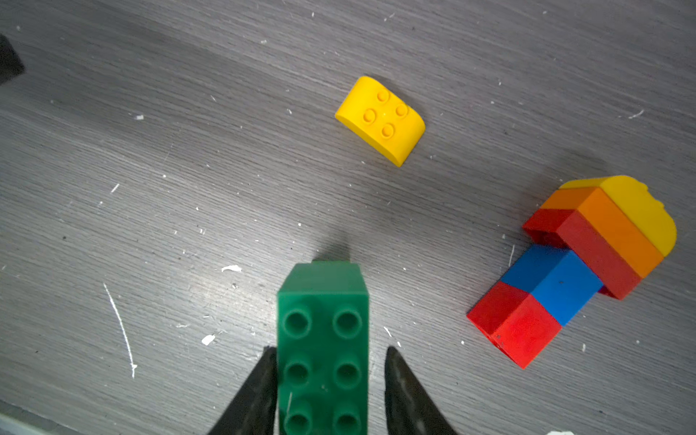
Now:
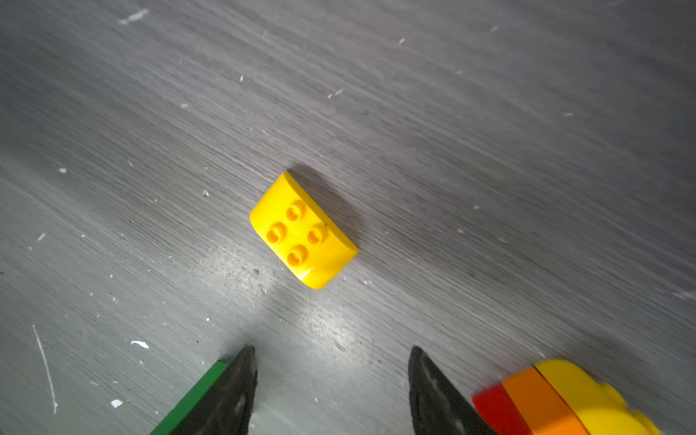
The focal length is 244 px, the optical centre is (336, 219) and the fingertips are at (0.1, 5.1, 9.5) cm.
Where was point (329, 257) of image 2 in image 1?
[412, 126]
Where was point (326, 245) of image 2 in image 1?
[409, 117]
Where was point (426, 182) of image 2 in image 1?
[463, 71]
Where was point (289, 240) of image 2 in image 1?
[379, 119]
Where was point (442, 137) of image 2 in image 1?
[469, 38]
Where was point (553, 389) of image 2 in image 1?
[577, 189]
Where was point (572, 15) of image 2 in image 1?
out of view
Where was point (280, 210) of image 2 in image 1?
[369, 97]
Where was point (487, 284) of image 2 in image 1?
[516, 137]
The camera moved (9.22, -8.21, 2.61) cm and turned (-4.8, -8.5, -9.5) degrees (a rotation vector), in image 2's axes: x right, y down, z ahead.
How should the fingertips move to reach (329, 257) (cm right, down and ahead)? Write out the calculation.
Same point in image 1: (412, 126)
Lens distortion: small
With the camera's turn undone = (412, 126) rotated by (4.8, 8.5, 9.5) degrees = (476, 113)
Parallax in x = 476 − 329 = 147 px
Pixels from centre = 476 − 336 = 140 px
Depth = (focal length × move right − pixels from centre × move ahead) ÷ parallax = (244 × 9.22 − 140 × 2.61) ÷ 147 = (2249.68 − 365.4) ÷ 147 = 1884.28 ÷ 147 = 12.8 cm
Right of the camera = (x − centre x) × depth ÷ focal length = (329 − 336) × 12.8 ÷ 244 = -0.4 cm
Down from the camera = (y − centre y) × depth ÷ focal length = (257 − 219) × 12.8 ÷ 244 = 2.0 cm
Offset = (right, down, depth) − fingertips = (-0.4, 2.0, 12.8) − (0.1, 5.1, 9.5) = (-0.5, -3.1, 3.3) cm
Would closing now pinch that exact spot? no
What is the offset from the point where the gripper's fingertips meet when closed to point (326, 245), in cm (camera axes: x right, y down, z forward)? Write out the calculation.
Same point in image 1: (409, 117)
Lens distortion: small
With the camera's turn undone = (409, 117) rotated by (4.8, 8.5, 9.5) degrees = (474, 103)
Parallax in x = 474 − 326 = 148 px
Pixels from centre = 474 − 336 = 138 px
Depth = (focal length × move right − pixels from centre × move ahead) ÷ parallax = (244 × 9.22 − 138 × 2.61) ÷ 148 = (2249.68 − 360.18) ÷ 148 = 1889.5 ÷ 148 = 12.8 cm
Right of the camera = (x − centre x) × depth ÷ focal length = (326 − 336) × 12.8 ÷ 244 = -0.5 cm
Down from the camera = (y − centre y) × depth ÷ focal length = (245 − 219) × 12.8 ÷ 244 = 1.4 cm
Offset = (right, down, depth) − fingertips = (-0.5, 1.4, 12.8) − (0.1, 5.1, 9.5) = (-0.6, -3.7, 3.3) cm
Would closing now pinch that exact spot? no
